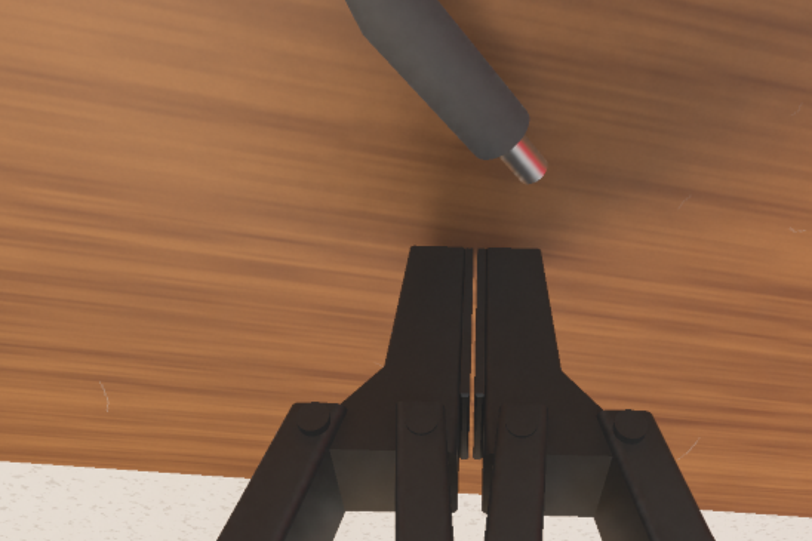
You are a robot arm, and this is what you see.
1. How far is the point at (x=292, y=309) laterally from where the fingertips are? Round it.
Left by 0.04 metres
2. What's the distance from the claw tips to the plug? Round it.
Approx. 0.05 metres
